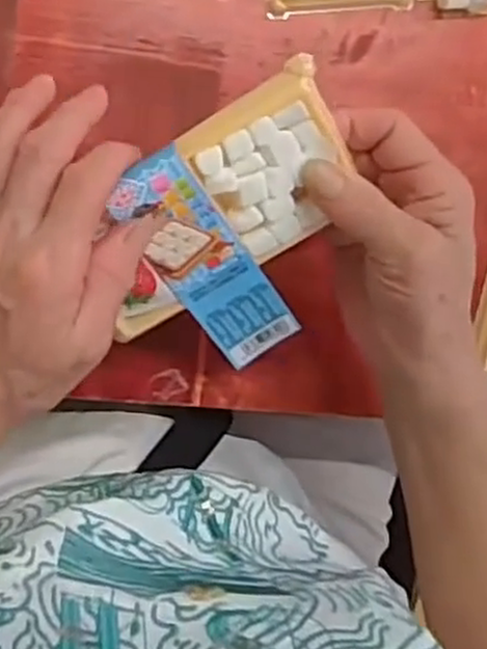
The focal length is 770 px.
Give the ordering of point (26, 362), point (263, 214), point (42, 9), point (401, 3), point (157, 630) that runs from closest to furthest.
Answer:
1. point (157, 630)
2. point (26, 362)
3. point (263, 214)
4. point (42, 9)
5. point (401, 3)

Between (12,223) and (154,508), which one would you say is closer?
(12,223)

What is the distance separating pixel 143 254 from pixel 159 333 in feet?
0.265

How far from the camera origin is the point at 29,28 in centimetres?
37.4

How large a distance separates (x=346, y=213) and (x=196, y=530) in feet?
0.483

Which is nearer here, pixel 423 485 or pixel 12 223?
pixel 12 223

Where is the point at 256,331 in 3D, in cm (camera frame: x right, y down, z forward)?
(0.6, 0.2, 37.6)

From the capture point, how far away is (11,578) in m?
0.263

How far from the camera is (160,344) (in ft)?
1.334

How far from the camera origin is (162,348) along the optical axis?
407mm

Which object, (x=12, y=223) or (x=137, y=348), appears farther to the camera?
(x=137, y=348)

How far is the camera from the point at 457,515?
1.232 feet

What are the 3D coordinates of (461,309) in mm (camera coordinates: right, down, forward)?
(91, -8, 339)

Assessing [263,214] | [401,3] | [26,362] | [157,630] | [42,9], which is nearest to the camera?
[157,630]

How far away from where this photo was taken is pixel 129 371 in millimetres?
408

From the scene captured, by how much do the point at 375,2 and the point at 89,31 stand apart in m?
0.157

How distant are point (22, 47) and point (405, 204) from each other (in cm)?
20.8

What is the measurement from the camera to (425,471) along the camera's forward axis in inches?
14.83

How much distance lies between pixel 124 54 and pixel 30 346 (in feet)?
0.585

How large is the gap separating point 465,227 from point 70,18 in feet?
0.730

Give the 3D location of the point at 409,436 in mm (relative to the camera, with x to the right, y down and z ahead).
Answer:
(74, 49, 373)

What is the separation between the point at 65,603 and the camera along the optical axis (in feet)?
0.866

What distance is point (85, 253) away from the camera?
0.299 m
